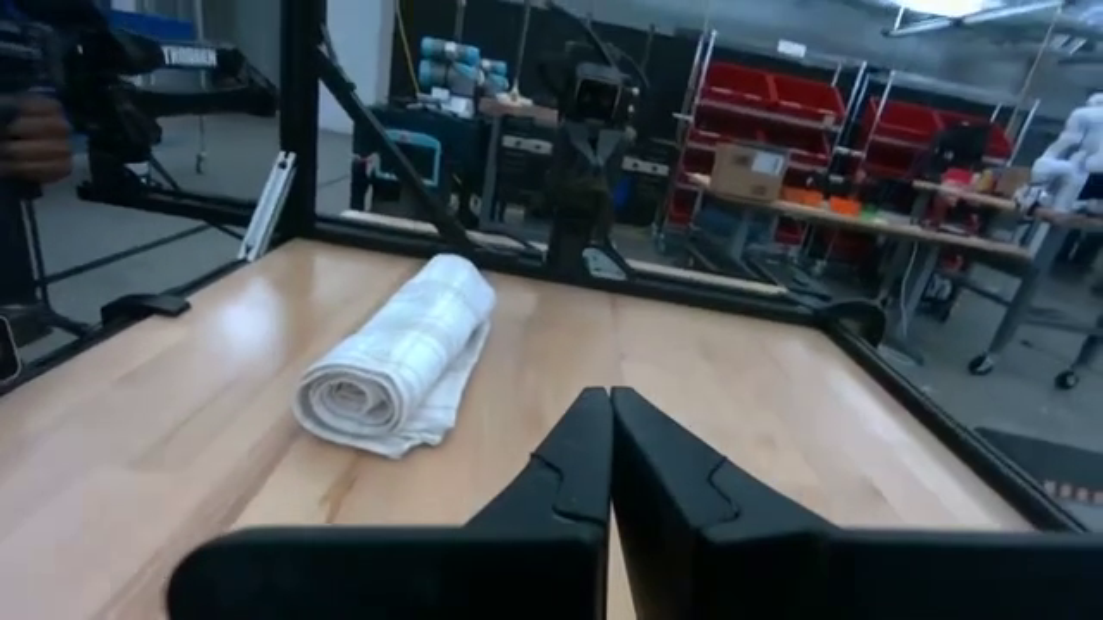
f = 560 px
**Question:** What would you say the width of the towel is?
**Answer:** Around 0.3 feet across.

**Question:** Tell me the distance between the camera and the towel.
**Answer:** About 1.2 feet.

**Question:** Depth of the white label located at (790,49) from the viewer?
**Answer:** Approximately 13.4 feet.

